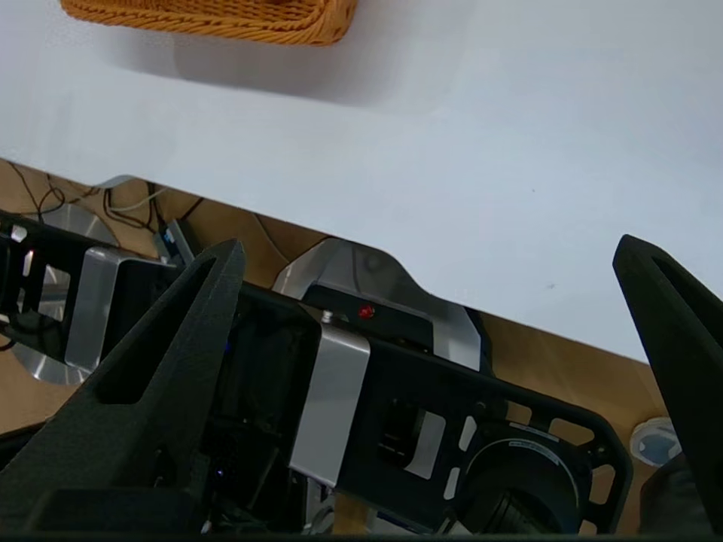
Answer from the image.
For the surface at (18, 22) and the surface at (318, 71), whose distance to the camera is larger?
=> the surface at (18, 22)
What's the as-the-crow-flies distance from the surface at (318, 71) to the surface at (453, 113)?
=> 14.5 cm
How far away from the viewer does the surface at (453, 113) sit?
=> 42.9 cm
